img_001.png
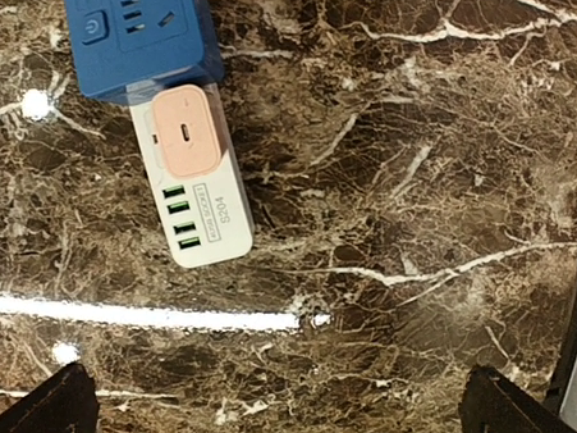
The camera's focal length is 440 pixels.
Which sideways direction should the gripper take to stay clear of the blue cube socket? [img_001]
right
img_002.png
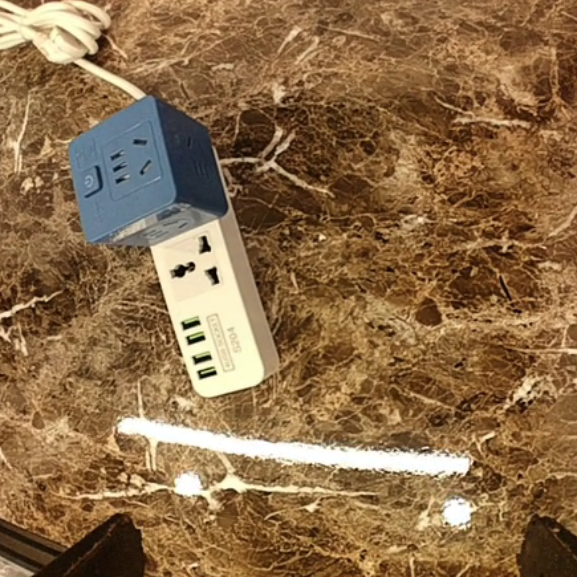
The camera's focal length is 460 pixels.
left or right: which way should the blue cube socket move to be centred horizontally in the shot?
right
